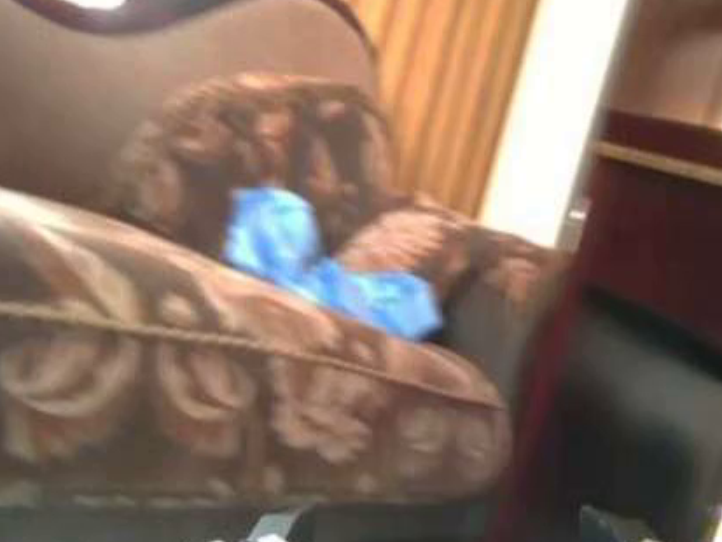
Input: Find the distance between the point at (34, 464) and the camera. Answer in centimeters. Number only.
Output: 63.2
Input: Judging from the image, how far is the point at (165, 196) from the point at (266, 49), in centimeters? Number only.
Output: 61.1
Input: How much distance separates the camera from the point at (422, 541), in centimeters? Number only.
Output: 123.7
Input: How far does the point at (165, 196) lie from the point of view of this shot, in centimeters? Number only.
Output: 130.4
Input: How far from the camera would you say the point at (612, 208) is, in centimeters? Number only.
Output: 70.5
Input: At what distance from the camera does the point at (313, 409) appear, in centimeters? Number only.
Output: 86.5
